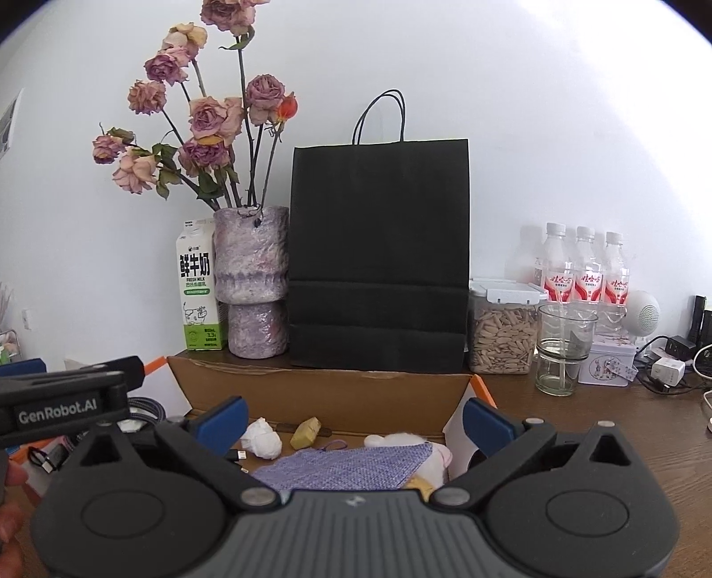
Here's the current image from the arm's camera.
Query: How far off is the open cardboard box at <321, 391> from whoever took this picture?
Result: 31.1 cm.
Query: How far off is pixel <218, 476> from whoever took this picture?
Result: 6.0 cm.
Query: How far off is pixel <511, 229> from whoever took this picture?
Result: 49.6 cm.
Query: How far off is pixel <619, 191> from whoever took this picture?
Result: 42.6 cm.
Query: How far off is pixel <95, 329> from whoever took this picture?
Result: 76.2 cm.
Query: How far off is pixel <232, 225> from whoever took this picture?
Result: 45.7 cm.
